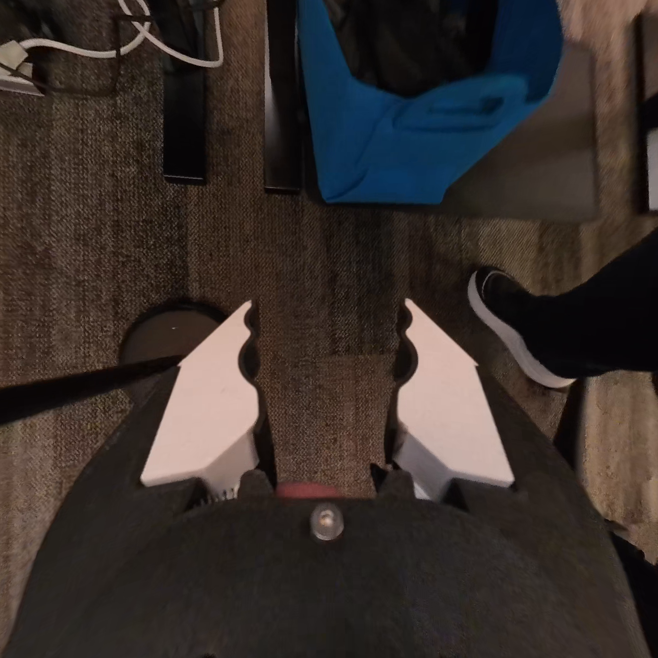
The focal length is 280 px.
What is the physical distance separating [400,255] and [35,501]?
0.909 meters

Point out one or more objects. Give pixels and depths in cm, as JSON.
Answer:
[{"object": "carpet", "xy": [106, 267], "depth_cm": 56.2}, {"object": "blue bag", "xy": [409, 135], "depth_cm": 41.6}]

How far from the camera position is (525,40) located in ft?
1.569

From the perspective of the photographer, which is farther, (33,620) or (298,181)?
(298,181)

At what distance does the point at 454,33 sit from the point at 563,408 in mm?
883

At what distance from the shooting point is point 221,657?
0.036 meters

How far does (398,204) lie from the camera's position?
0.666m

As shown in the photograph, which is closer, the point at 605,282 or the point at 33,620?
the point at 33,620

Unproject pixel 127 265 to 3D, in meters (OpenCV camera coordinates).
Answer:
(-0.415, -0.130, 0.569)

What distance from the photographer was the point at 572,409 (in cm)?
74.3

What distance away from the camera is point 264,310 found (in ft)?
2.010

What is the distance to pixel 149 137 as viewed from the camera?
580 mm

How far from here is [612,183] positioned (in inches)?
30.33

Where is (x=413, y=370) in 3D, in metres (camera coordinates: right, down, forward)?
(0.027, 0.013, 0.088)

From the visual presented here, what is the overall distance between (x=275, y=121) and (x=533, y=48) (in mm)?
480

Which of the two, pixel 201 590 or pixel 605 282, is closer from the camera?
pixel 201 590

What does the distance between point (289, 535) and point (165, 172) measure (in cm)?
70.0

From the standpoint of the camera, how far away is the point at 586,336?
1.509 ft
